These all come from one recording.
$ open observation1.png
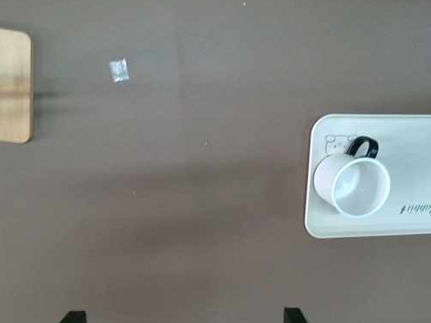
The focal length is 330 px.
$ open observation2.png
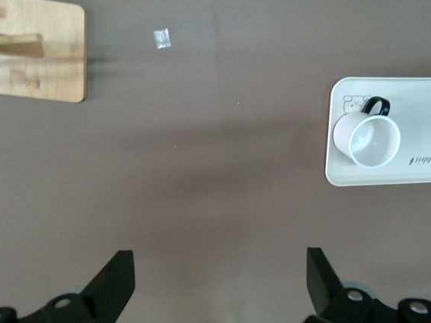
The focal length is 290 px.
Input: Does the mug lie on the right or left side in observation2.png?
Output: right
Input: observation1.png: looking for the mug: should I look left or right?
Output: right
